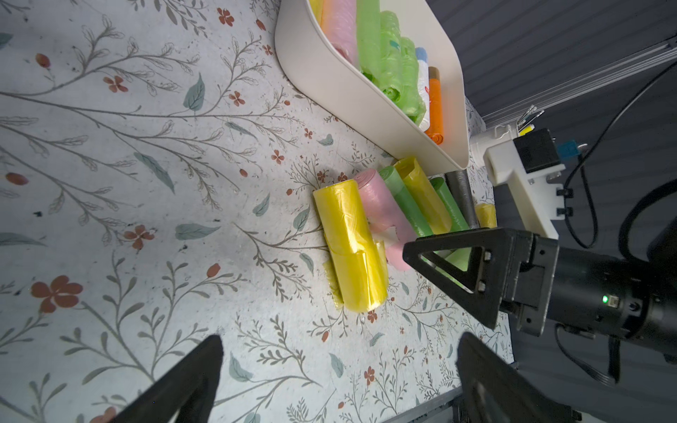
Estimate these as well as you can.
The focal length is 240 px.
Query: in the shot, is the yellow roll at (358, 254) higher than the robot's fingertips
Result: Yes.
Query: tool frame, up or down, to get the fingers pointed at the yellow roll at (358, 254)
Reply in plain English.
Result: You'd move down.
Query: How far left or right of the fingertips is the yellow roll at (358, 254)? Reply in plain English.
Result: For the yellow roll at (358, 254): 2.1cm right.
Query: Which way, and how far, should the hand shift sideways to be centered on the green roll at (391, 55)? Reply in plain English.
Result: Roughly 7.9cm right for the green roll at (391, 55).
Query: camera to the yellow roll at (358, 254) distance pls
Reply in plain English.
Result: Close to 24.3cm.
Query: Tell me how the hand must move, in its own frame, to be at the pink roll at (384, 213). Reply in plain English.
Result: It's 5.7cm right, 4.4cm down and 19.3cm forward in the gripper's frame.
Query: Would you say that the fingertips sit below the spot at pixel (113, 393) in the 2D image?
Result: No.
